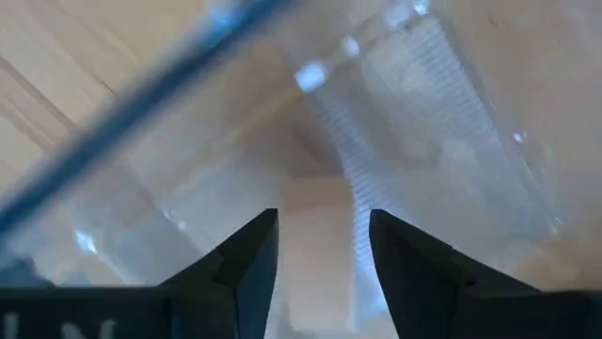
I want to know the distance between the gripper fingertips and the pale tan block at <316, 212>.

0.007 metres

